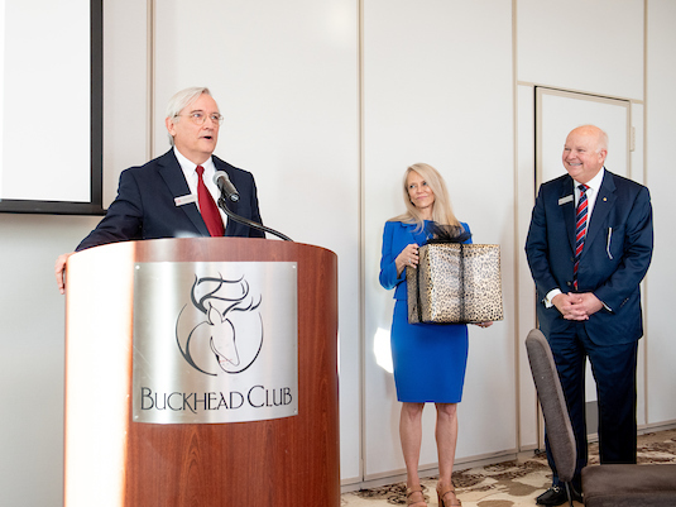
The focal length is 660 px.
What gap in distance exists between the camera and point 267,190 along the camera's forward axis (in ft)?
12.1

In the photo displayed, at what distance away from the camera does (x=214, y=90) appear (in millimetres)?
3534

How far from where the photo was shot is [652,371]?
5.26 meters

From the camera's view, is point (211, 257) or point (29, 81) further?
point (29, 81)

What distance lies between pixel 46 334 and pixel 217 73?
158 cm

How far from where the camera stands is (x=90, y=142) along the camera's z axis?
308 centimetres

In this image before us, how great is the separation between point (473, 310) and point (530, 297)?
1654 millimetres

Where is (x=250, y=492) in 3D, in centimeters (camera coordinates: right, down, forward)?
(-21, 57, 159)

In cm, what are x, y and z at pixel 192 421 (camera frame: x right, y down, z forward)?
(-34, 40, 157)

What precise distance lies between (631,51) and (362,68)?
8.34 feet

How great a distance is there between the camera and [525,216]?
183 inches

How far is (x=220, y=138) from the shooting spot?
3547 millimetres

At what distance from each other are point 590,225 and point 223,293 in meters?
2.45

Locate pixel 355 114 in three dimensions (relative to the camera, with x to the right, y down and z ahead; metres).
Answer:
(0.11, -0.83, 3.95)

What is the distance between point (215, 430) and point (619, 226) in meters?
2.59

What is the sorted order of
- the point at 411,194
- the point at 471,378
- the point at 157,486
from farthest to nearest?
1. the point at 471,378
2. the point at 411,194
3. the point at 157,486

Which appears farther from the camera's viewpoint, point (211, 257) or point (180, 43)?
point (180, 43)

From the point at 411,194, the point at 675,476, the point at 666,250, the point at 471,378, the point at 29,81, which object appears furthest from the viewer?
the point at 666,250

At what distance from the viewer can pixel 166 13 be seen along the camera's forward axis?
134 inches

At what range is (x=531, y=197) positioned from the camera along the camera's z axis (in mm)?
4659

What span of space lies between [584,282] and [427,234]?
84 cm

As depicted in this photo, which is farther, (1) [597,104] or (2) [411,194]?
(1) [597,104]

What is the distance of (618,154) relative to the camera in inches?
201
